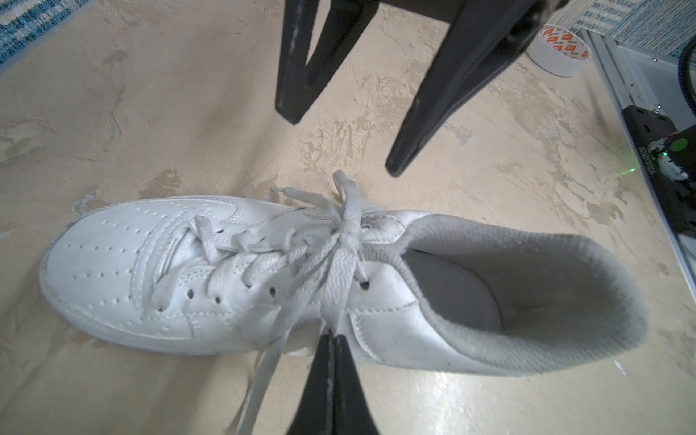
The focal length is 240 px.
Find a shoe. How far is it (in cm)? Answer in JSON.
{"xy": [187, 275], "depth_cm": 10.9}
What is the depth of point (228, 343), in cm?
12.1
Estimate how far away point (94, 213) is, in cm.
14.0
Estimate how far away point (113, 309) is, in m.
0.12
